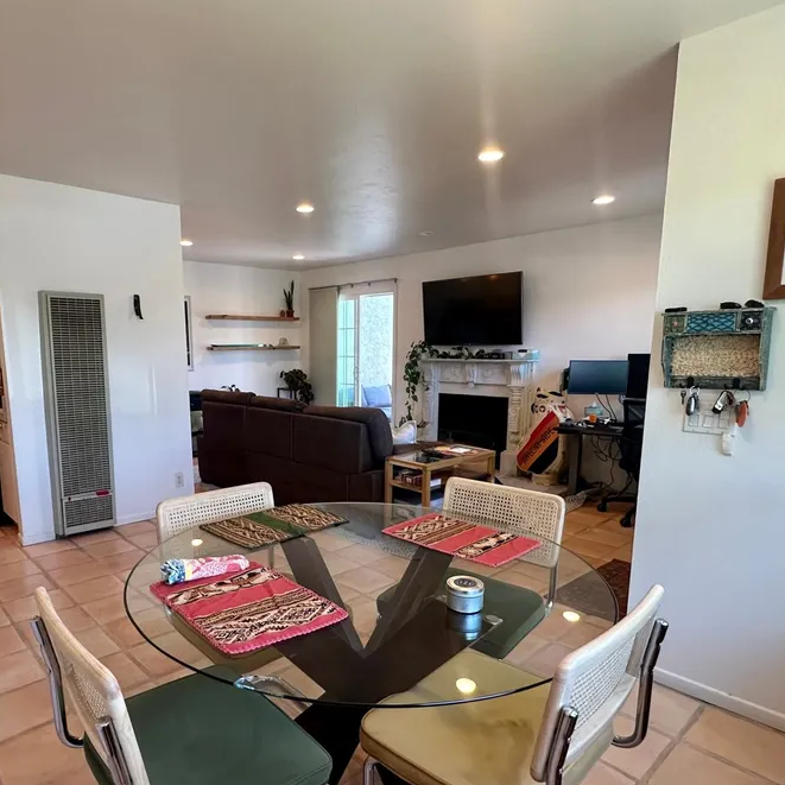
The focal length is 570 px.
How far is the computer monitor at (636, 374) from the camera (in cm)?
440.6
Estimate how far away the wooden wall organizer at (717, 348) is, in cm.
197.7
